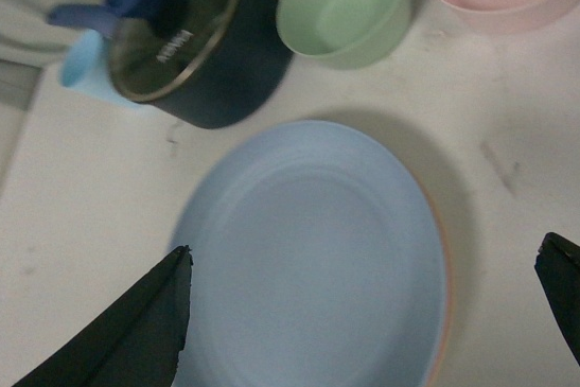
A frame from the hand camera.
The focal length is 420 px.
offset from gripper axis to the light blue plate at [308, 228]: 0.5 in left, 5.6 in down.
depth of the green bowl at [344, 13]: 15.1 in.
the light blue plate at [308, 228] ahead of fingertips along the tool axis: 6.9 in.
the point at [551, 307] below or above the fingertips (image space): Below.
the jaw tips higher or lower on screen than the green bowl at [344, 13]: Lower.
